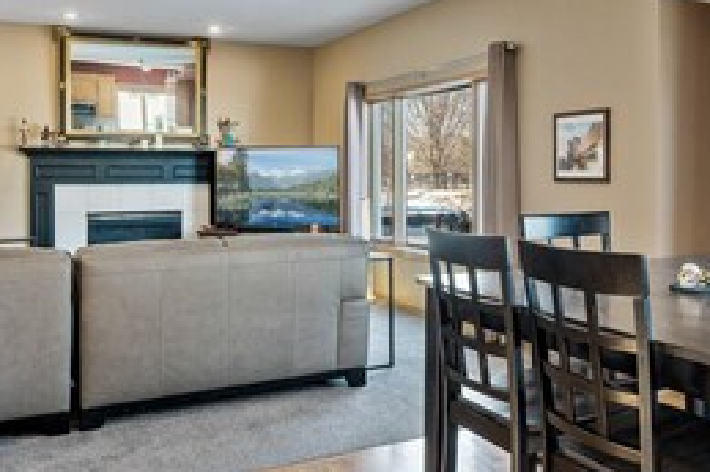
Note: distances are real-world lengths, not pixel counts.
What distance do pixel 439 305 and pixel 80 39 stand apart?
7.09 metres

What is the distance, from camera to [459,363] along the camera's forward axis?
95.9 inches

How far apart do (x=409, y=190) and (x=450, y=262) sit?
213 inches

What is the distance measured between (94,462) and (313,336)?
123cm

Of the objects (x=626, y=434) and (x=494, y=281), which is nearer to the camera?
(x=626, y=434)

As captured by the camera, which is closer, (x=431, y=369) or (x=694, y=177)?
(x=431, y=369)

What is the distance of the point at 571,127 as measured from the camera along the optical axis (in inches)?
193

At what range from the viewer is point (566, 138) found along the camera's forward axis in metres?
4.97

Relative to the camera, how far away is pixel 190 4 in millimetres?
7164

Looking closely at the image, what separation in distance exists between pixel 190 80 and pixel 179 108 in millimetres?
318

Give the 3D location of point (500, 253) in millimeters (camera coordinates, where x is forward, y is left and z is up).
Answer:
(2030, -375, -44)

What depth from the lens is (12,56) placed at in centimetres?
837

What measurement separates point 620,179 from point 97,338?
2889 millimetres

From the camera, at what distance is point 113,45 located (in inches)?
339

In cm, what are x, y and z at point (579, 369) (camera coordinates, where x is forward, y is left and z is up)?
(213, -61, -36)

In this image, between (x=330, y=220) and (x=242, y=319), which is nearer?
(x=242, y=319)

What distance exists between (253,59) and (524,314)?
25.1ft

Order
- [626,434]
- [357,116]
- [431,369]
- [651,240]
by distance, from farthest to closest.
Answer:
[357,116]
[651,240]
[431,369]
[626,434]

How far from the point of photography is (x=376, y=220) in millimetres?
8209

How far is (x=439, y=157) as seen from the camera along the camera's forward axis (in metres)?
7.15

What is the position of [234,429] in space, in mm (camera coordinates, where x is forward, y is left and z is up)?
(4114, 543, -915)

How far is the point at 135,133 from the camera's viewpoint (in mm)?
8734

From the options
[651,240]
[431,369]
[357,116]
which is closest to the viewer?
[431,369]
